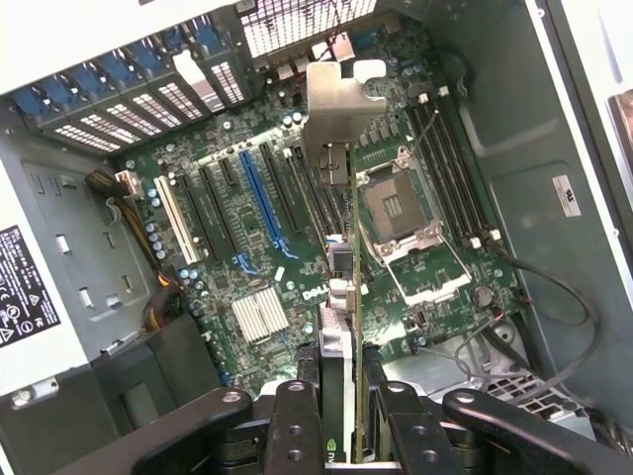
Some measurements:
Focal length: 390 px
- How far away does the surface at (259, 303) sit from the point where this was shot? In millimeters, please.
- Roughly 371 millimeters.
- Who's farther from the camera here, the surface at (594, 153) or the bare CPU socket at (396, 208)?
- The bare CPU socket at (396, 208).
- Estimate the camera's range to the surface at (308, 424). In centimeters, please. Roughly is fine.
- Roughly 9 centimeters.
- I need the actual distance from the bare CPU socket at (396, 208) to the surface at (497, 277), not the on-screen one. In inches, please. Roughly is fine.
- Roughly 5 inches.
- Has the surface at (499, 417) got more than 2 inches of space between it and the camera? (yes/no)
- Yes.
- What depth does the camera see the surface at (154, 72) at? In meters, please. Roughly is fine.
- Roughly 0.26 meters.
